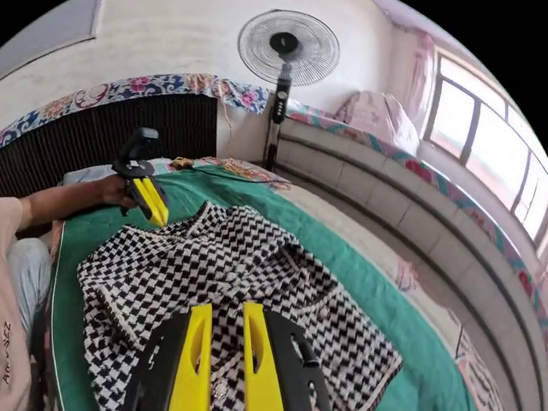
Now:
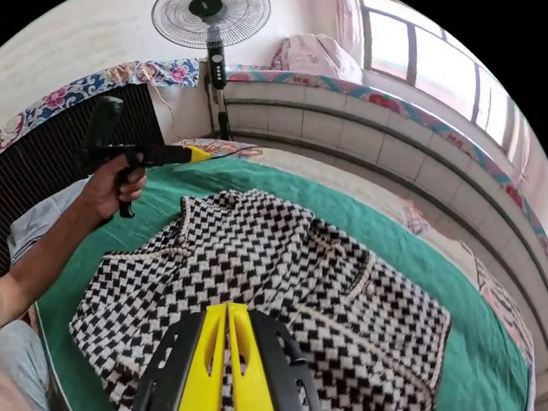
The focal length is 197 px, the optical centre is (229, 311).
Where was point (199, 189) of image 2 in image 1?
[223, 201]
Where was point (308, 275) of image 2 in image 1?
[269, 283]
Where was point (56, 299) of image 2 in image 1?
[79, 245]
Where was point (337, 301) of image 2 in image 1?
[287, 310]
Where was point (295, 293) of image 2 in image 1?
[249, 291]
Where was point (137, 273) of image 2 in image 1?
[144, 245]
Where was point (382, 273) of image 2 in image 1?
[341, 303]
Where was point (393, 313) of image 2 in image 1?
[339, 339]
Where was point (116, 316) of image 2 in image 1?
[115, 268]
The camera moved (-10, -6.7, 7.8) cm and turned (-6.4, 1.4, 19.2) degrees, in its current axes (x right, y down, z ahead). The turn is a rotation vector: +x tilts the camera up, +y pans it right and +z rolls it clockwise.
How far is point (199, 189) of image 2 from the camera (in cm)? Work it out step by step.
In image 1: (223, 201)
Lens distortion: too large to triangulate
Depth ≈ 62.6 cm
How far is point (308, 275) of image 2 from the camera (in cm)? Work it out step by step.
In image 1: (269, 283)
Lens distortion: small
Without the rotation = (269, 283) rotated by (6.4, -1.4, -19.2) degrees = (250, 249)
Parallax in x = 250 - 308 = -58 px
Pixels from centre = 250 - 229 = 21 px
Depth = (focal length × move right - pixels from centre × move ahead) / parallax = (197 × (-10) - 21 × 7.8) / (-58) = (-1970 - 163.8) / (-58) = -2133.8 / (-58) = 36.8 cm
